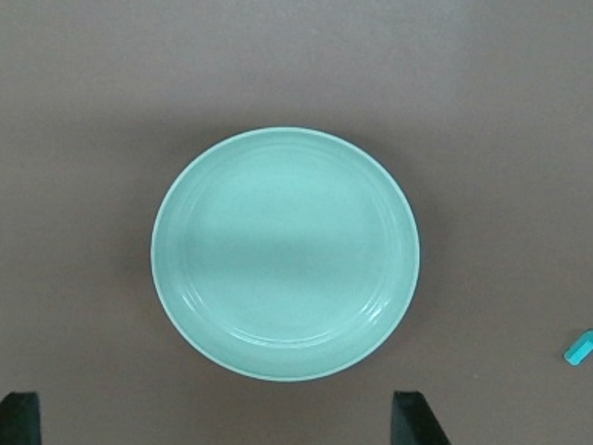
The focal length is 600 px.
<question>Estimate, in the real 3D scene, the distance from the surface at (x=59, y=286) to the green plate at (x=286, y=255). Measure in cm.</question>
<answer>18 centimetres.</answer>
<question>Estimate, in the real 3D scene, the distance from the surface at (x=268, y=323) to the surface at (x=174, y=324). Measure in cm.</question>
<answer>7 centimetres.</answer>
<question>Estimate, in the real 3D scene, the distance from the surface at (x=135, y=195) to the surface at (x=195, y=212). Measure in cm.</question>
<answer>5 centimetres.</answer>
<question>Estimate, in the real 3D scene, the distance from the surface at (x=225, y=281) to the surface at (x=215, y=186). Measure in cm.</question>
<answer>8 centimetres.</answer>
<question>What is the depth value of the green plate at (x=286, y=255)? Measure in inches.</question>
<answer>18 inches.</answer>
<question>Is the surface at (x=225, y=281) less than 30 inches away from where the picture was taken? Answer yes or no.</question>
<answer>Yes.</answer>
